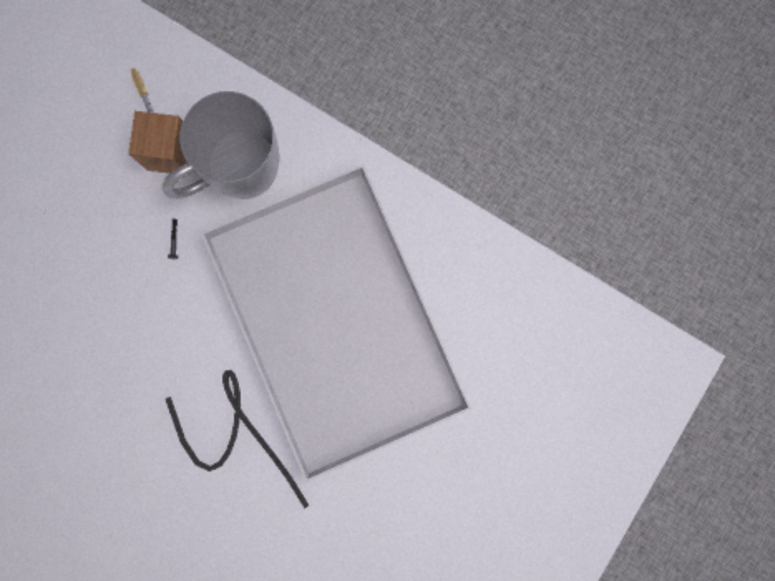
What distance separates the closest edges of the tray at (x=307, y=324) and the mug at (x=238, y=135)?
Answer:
about 0.6 in
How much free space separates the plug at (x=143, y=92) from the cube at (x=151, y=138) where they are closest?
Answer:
about 0.4 in
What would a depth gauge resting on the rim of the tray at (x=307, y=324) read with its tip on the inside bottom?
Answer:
about 0.9 in
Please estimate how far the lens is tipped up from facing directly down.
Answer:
about 8 degrees
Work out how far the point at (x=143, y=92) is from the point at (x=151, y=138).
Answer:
about 3.1 in
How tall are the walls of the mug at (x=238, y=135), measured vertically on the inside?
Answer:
about 2.6 in
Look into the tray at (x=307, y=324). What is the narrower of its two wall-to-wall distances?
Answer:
about 6.9 in
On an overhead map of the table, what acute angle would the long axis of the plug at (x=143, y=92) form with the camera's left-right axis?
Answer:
about 66 degrees
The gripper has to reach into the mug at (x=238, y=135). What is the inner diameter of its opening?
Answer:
about 3.3 in
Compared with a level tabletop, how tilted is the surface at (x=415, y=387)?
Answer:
about 0 degrees
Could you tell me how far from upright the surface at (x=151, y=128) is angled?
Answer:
about 90 degrees
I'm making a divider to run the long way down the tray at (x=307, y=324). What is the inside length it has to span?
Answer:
about 10.5 in
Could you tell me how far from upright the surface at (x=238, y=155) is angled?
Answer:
about 90 degrees
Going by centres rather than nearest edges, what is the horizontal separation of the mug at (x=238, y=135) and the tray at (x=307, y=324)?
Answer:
about 7.6 in
